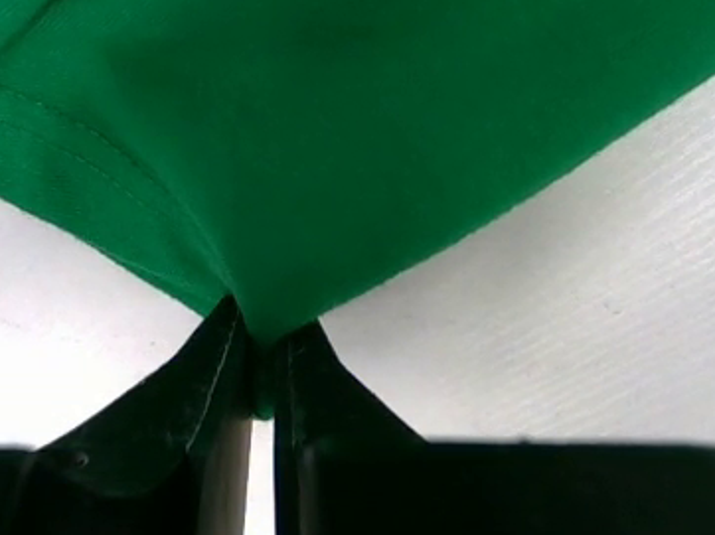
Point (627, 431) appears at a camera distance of 16.9 centimetres.
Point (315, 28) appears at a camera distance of 11.5 centimetres.
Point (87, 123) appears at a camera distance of 12.4 centimetres.
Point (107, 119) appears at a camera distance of 12.3 centimetres.
